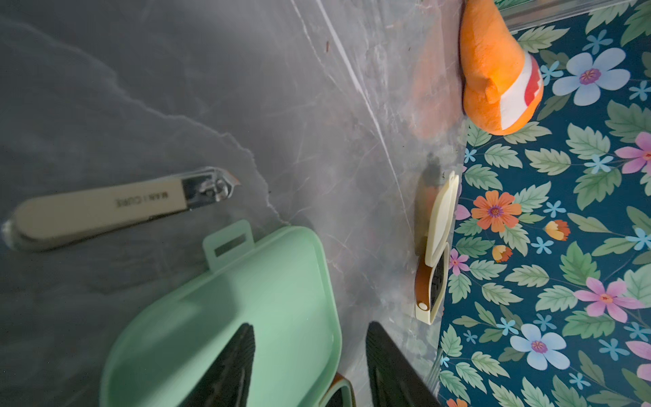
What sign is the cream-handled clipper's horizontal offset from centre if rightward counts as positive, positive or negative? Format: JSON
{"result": "negative"}
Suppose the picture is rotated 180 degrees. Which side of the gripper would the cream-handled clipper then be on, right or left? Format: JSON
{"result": "right"}
